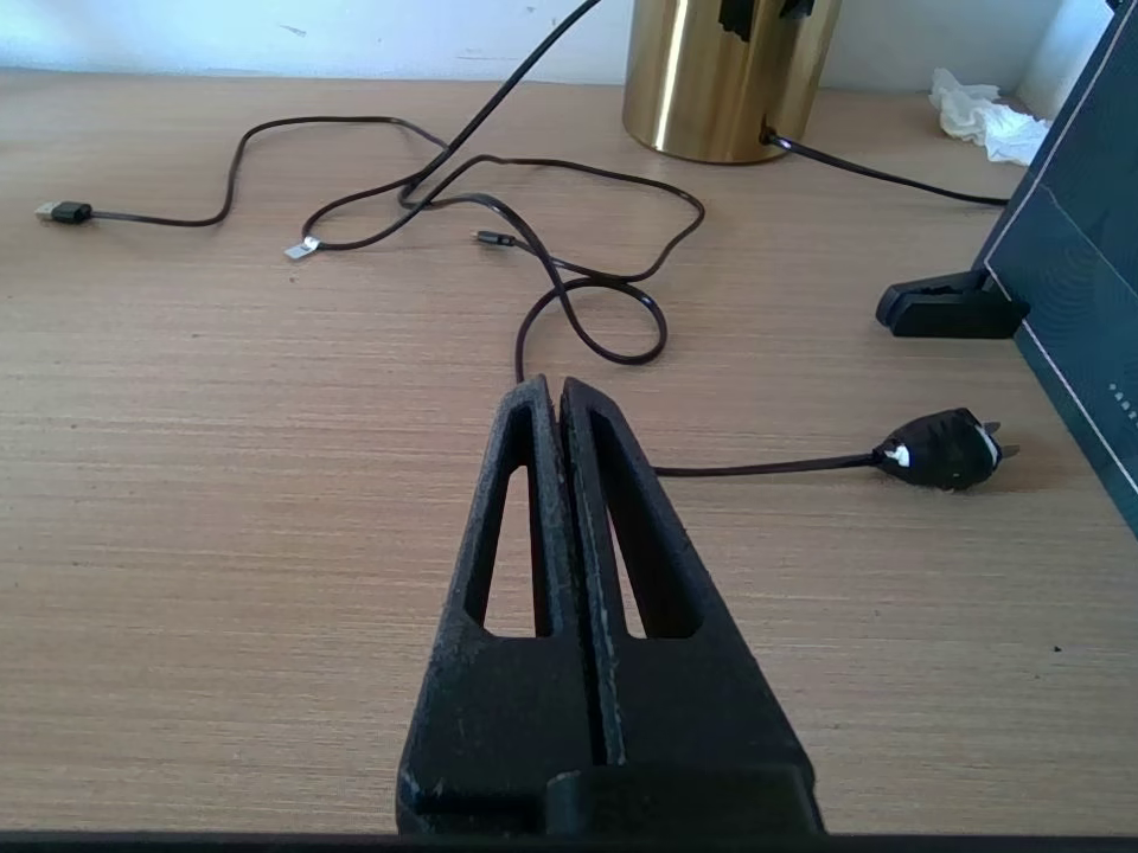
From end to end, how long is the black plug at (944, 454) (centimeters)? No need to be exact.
5 cm.

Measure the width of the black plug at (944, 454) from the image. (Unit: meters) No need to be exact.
0.03 m.

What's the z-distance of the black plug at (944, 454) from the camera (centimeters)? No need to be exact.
30 cm.

